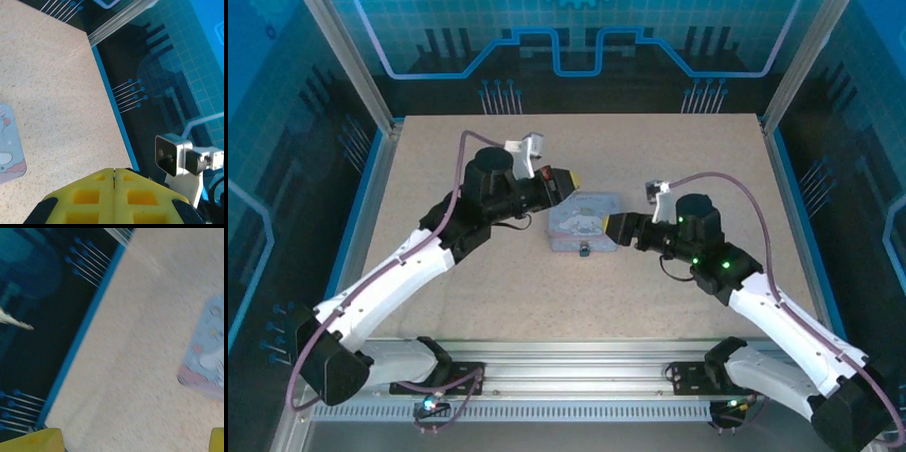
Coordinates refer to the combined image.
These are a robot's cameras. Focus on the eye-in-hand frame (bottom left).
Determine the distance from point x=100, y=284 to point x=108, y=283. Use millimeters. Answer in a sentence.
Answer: The straight-line distance between point x=100, y=284 and point x=108, y=283 is 57 millimeters.
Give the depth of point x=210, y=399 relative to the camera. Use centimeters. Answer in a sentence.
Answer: Point x=210, y=399 lies at roughly 32.7 centimeters from the camera.
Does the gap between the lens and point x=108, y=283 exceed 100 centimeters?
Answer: no
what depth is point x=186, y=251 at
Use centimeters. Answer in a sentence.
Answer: Point x=186, y=251 has a depth from the camera of 53.2 centimeters.
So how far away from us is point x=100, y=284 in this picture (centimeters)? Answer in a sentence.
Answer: The camera is separated from point x=100, y=284 by 85.6 centimeters.
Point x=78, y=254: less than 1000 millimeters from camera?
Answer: yes
